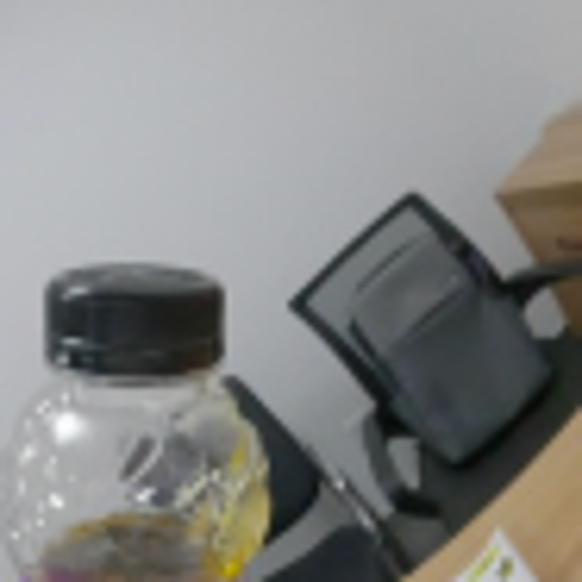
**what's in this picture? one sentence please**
a blurry, tilted view of a clear bottle with a black cap in front, with dark chairs, a wooden surface and a cardboard box behind it against a plain pale wall.

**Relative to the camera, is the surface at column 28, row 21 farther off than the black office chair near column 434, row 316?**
yes

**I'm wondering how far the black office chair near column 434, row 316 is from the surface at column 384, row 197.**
0.59 m

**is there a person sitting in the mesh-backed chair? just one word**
no

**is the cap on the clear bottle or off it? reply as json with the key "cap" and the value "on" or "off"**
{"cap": "on"}

